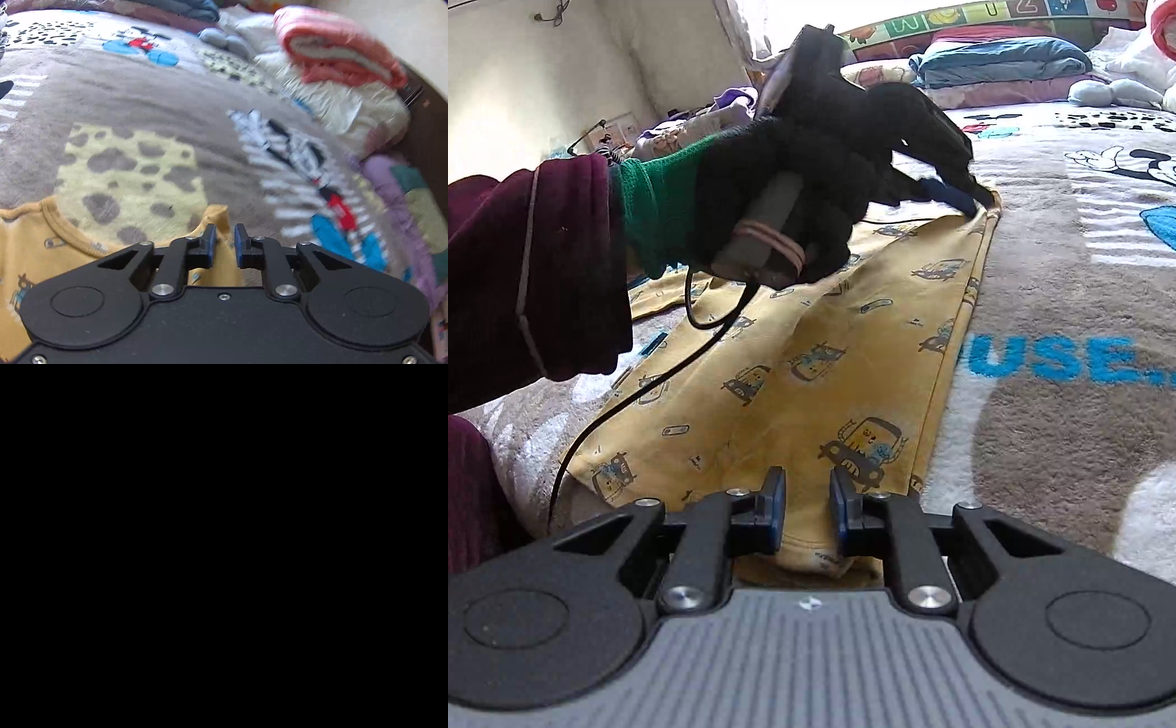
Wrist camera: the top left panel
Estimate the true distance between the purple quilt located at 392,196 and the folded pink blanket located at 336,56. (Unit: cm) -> roughly 53.5 cm
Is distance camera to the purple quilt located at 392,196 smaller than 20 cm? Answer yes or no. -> no
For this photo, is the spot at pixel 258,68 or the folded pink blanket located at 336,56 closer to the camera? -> the folded pink blanket located at 336,56
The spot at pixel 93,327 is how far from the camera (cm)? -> roughly 3.8 cm
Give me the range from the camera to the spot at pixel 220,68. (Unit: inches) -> roughly 20.0 in
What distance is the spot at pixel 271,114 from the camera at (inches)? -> roughly 17.4 in
